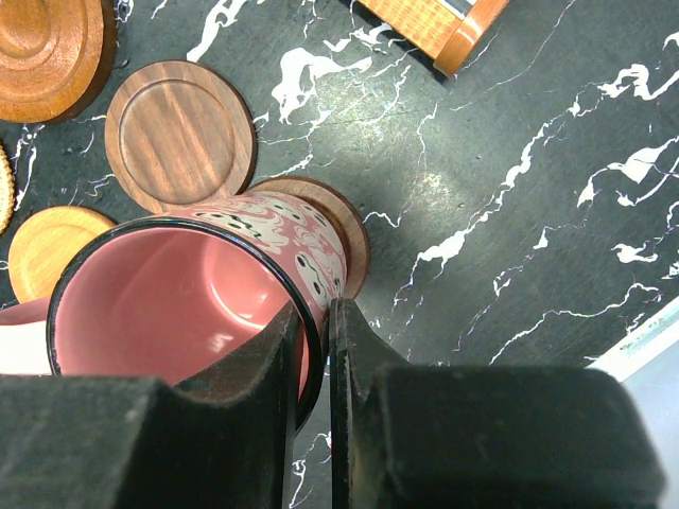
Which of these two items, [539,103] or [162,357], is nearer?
[162,357]

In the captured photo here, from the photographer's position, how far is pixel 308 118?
23.2 centimetres

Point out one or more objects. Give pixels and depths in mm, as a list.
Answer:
- pink mug [181,308]: 182 mm
- dark wooden coaster [345,227]: 236 mm

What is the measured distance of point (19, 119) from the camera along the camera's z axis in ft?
0.784

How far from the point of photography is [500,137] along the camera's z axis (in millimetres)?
223

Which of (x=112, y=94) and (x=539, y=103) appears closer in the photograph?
(x=539, y=103)

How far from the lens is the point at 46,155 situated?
0.254 meters

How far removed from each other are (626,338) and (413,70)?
0.194m

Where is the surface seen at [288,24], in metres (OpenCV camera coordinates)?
(-0.028, -0.126, 0.223)

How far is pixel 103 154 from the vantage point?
0.250 m

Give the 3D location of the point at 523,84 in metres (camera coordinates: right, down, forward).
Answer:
(0.096, -0.091, 0.216)

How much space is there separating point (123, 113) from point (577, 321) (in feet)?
0.942

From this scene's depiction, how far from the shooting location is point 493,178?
228mm

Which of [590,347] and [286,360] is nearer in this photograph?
[286,360]

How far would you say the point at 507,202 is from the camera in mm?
230

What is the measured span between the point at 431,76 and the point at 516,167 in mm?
67

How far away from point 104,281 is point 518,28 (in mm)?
223

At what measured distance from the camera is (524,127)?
0.724 feet
